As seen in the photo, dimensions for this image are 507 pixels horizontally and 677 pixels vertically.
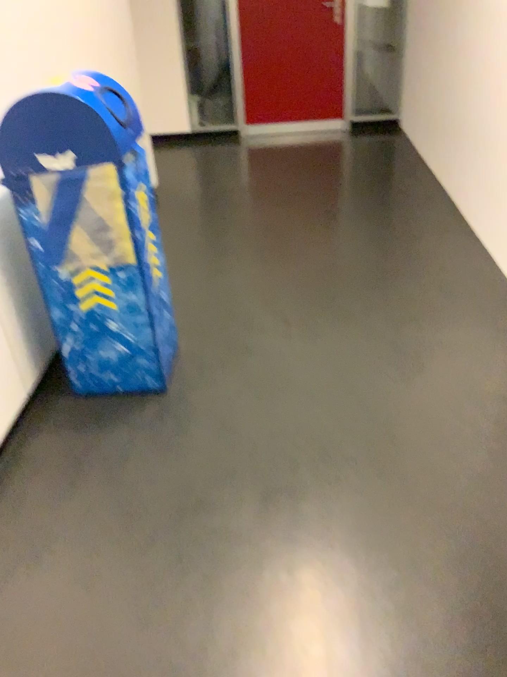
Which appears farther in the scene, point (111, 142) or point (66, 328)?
point (66, 328)

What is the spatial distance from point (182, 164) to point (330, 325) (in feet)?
9.27

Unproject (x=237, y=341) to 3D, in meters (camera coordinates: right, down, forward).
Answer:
(-0.06, 0.04, 2.47)

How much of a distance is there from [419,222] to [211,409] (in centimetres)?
205

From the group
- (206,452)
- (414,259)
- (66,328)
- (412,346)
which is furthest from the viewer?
(414,259)

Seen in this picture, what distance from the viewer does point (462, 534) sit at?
1551 millimetres

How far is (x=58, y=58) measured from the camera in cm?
240

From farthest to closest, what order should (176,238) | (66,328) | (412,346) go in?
(176,238) → (412,346) → (66,328)

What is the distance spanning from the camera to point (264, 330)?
2525mm

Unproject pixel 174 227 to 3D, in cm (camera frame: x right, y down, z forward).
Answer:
(-50, -67, 363)

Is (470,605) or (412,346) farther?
(412,346)

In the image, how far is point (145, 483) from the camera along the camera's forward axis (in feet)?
5.87

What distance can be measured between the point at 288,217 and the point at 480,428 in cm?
214

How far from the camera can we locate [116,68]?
10.9 feet

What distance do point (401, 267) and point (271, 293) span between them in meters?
0.72

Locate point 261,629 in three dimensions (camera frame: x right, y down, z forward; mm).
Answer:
(22, 720, 1364)

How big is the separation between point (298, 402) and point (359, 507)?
52cm

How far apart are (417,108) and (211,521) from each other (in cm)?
399

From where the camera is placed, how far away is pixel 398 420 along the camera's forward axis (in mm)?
1962

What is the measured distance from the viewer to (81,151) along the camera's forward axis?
5.53ft

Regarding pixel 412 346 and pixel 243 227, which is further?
pixel 243 227

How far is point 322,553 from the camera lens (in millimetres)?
1533

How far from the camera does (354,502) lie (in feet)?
5.49
